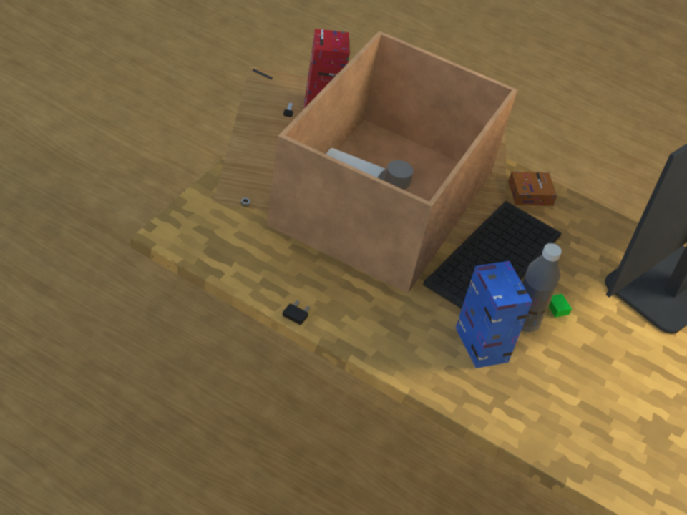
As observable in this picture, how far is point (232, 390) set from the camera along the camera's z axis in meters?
2.71

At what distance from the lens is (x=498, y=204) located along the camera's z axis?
2.29 meters

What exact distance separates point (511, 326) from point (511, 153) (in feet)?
5.35

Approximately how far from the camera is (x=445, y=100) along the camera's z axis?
7.471 ft

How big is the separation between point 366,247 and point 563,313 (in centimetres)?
38.2

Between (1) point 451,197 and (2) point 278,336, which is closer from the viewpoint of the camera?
(1) point 451,197

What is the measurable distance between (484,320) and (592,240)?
43.9 centimetres

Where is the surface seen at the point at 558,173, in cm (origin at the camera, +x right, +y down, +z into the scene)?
(64.7, -25.3, 344.2)

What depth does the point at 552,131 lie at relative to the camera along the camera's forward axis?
3.58m

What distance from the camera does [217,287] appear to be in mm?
2031

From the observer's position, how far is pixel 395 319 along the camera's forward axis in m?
2.04

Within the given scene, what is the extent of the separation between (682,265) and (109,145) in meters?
1.75

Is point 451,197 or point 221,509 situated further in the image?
point 221,509

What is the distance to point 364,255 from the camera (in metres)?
2.08

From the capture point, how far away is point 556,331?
6.791 feet

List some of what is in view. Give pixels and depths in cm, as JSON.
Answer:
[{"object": "keyboard", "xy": [490, 246], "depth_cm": 217.9}, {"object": "cylinder", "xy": [399, 174], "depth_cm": 225.4}]

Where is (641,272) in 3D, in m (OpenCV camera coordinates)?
(0.520, 0.026, 1.996)

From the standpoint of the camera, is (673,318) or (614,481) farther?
(673,318)
